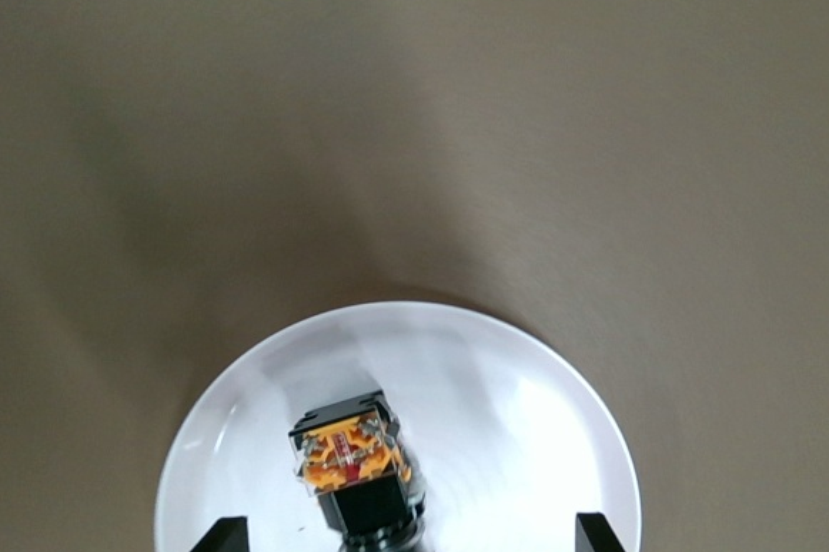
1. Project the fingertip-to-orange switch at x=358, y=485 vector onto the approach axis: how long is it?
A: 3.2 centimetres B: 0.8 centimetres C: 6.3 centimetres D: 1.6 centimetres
A
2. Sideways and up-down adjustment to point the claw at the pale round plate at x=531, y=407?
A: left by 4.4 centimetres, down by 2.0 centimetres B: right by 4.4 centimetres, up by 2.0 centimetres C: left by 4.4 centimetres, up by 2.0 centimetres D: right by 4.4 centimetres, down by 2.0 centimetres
B
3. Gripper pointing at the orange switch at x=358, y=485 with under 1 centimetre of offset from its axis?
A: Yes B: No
B
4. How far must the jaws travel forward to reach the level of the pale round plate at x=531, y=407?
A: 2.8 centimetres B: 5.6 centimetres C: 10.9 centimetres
B
